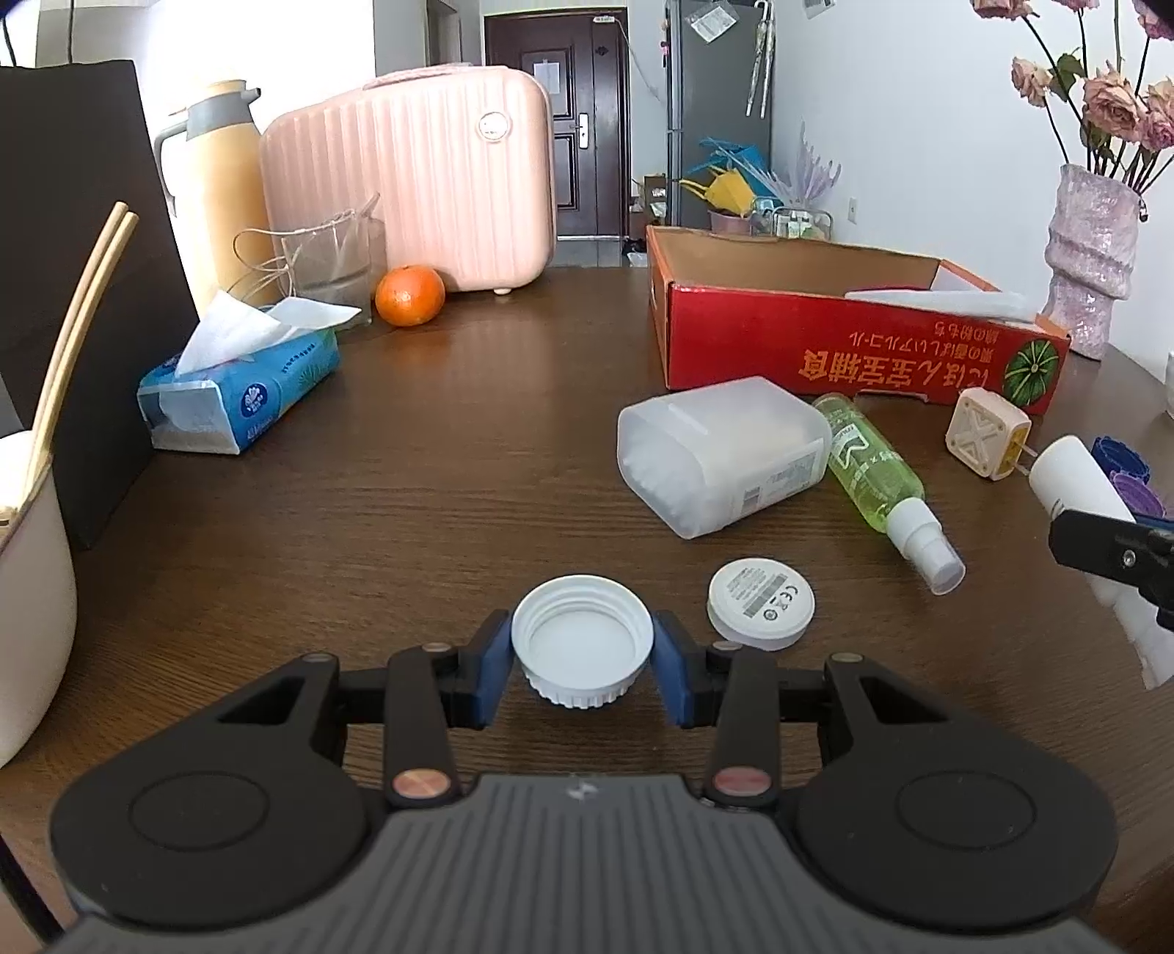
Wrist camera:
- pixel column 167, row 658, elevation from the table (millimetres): 0
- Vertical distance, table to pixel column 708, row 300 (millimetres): 64
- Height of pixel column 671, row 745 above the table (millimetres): 0
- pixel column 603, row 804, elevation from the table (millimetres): 96
